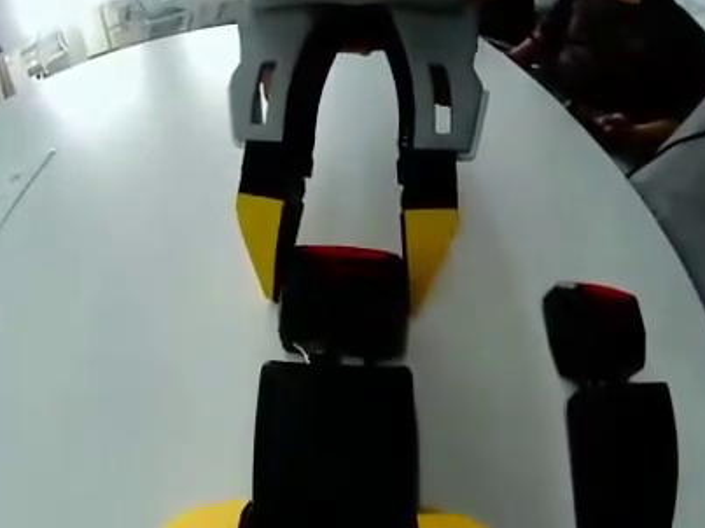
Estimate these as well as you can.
Need depth of point (432, 221) from the camera. (Unit: m)
Roughly 0.141m.
Can you tell how far point (198, 172) is from the camera in m?
Roughly 0.242m.
Measured from the camera, is point (527, 291) farther than point (350, 91)? Write 1 for yes and 0 for no.
0
please estimate depth for point (481, 315)
(Unit: m)
Roughly 0.176m.
In this image, is point (123, 296) over 0.09m away from the camera? Write 1 for yes and 0 for no.
1
Depth reading at point (84, 334) in m?
Roughly 0.153m.
In the actual world, point (198, 172) is how far from point (123, 296) in m?
Roughly 0.109m.
